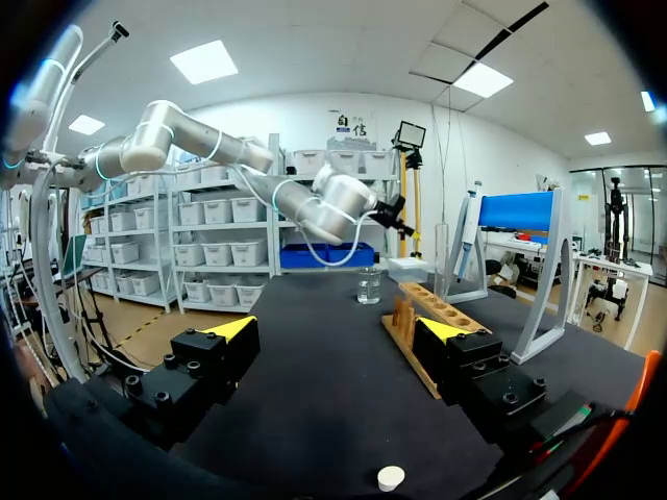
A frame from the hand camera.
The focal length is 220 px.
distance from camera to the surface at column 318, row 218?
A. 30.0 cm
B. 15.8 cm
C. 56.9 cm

C. 56.9 cm

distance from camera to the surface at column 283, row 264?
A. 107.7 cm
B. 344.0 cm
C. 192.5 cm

C. 192.5 cm

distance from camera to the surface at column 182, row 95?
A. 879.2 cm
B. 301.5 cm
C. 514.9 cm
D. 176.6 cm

D. 176.6 cm

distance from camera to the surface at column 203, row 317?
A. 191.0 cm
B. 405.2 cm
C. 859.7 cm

A. 191.0 cm

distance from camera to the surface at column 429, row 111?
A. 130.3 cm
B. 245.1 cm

B. 245.1 cm

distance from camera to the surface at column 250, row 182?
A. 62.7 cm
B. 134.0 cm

A. 62.7 cm

